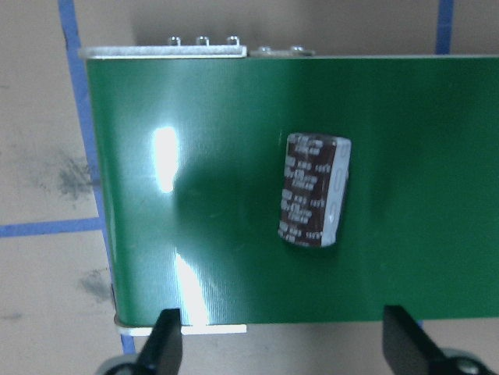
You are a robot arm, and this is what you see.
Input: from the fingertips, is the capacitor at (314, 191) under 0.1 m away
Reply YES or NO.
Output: YES.
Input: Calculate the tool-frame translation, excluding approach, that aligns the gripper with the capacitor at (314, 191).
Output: Right: 0.020 m; up: 0.053 m.
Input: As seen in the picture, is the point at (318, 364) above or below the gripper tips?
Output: Below.
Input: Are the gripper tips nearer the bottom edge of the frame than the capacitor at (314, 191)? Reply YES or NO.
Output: YES.
